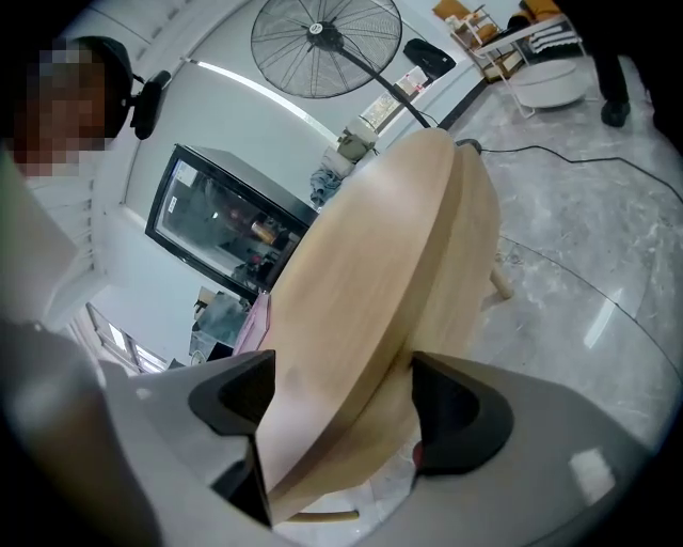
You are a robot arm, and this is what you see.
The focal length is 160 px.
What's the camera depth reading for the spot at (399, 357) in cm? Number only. 7.7
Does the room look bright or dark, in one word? Bright
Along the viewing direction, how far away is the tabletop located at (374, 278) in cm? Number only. 9.3
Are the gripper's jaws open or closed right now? The gripper's jaws are open.
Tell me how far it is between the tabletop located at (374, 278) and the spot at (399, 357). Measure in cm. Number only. 4.6
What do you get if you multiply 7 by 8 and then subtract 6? You get 50.
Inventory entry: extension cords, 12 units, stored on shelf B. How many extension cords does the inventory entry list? The entry lists 12 extension cords.
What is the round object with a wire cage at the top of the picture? It is an electric fan.
